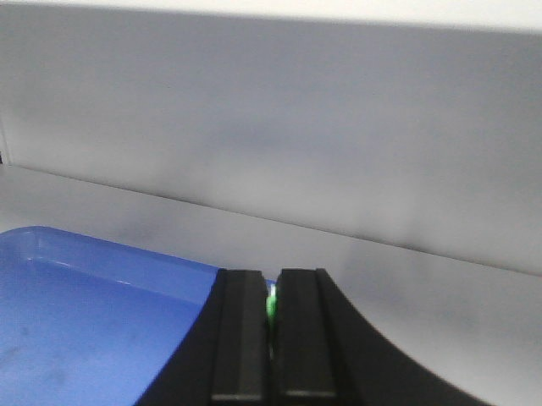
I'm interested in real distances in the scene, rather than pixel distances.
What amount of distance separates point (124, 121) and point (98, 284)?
27.3 centimetres

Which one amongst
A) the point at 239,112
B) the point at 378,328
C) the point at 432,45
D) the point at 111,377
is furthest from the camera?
the point at 239,112

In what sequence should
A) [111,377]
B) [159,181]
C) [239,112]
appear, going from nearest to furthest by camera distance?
[111,377] → [239,112] → [159,181]

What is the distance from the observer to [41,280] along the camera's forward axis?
0.413 m

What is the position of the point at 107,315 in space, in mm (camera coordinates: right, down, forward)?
(-143, 111, 371)

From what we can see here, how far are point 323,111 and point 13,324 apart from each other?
37.6cm

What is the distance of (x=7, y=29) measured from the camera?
2.004 ft

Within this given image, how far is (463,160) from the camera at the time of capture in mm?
464

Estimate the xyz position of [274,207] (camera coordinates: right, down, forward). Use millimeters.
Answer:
(6, 25, 569)

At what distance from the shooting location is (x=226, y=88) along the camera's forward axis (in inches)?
20.91

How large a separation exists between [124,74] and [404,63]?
0.365 meters

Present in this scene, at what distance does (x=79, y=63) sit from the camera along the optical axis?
1.940 feet

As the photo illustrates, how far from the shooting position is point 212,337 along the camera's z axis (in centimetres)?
8.5

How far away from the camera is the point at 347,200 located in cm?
52.9

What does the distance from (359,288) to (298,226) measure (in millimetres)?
142

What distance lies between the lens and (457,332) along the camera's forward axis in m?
0.382

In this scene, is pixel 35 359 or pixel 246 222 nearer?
pixel 35 359

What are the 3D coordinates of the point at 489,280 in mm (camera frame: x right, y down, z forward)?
(237, 99, 458)

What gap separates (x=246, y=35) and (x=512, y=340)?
1.374ft

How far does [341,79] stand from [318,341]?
42.7 cm

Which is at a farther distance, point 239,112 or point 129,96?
point 129,96

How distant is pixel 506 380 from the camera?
334mm

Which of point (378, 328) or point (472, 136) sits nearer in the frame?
point (378, 328)
